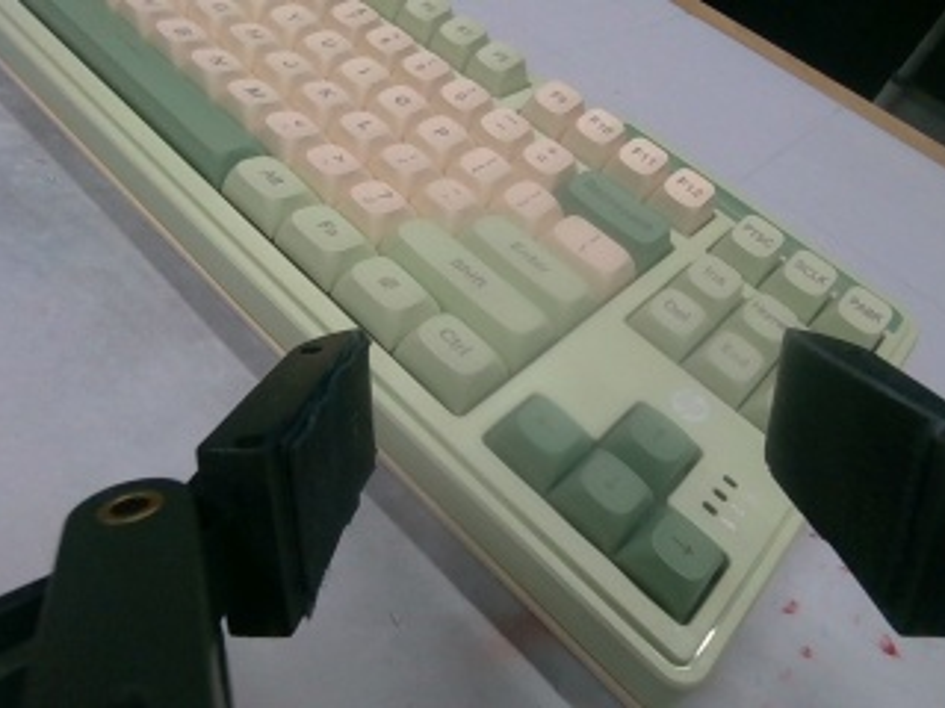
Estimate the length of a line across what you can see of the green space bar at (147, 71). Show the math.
Actual size ≈ 1.8 cm
Endpoints: (121, 99), (162, 56)
Size in the image = √((162 − 121)² + (99 − 56)²) = 59 px
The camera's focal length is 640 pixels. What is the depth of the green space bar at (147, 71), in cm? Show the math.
Distance from the camera = focal length × actual size / size in the image = 640 × 1.8 / 59 = 19.5 cm
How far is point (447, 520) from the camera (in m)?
0.15
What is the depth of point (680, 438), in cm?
15.1
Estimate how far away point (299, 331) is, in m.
0.15
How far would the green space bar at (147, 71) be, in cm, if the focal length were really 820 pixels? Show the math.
Distance from the camera = focal length × actual size / size in the image = 820 × 1.8 / 59 = 25.0 cm
